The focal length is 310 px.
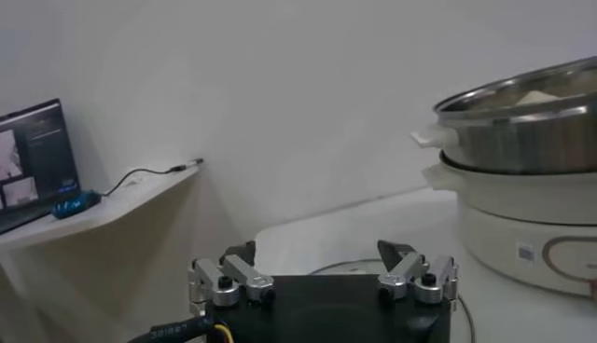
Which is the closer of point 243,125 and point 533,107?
point 533,107

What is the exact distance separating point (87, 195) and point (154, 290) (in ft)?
1.419

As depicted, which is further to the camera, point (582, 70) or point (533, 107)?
point (582, 70)

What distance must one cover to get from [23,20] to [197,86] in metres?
0.443

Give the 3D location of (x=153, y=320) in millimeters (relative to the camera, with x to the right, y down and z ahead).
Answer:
(-441, 434, 905)

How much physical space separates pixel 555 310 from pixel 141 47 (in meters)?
0.877

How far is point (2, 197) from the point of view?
77.3 cm

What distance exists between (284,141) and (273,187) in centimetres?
12.2

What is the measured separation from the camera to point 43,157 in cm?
75.6

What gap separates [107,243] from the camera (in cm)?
85.5

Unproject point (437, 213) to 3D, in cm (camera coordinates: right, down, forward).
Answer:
(26.5, 7.7, 59.7)

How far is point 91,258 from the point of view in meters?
0.872

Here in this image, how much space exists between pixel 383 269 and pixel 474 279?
0.122 meters

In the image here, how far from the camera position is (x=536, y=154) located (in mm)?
296

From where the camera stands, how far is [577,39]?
626 mm

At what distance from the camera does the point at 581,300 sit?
1.054 ft

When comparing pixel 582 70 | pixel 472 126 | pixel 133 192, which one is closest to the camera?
pixel 472 126

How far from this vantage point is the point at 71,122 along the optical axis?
0.780 metres

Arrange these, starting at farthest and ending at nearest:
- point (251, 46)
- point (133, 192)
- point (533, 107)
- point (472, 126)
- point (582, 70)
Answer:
point (251, 46) > point (133, 192) > point (582, 70) > point (472, 126) > point (533, 107)

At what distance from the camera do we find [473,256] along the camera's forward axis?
0.441 m

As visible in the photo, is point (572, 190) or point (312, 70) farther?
point (312, 70)

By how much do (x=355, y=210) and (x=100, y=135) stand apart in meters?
0.674

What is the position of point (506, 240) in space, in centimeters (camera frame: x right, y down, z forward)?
(23.9, 7.7, 35.5)
